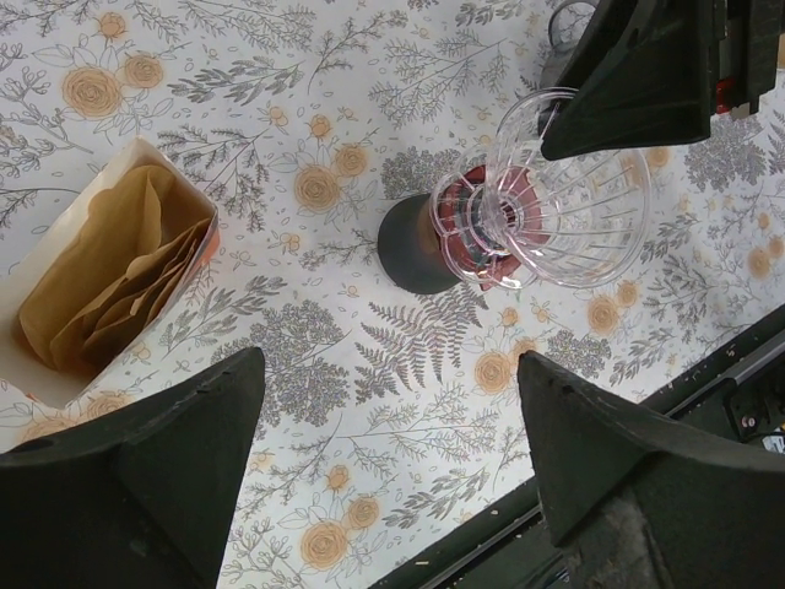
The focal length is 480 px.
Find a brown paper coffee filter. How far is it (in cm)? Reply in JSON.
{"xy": [120, 232], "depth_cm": 27.3}
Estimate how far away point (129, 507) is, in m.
0.074
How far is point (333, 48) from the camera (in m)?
0.426
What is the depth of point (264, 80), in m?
0.405
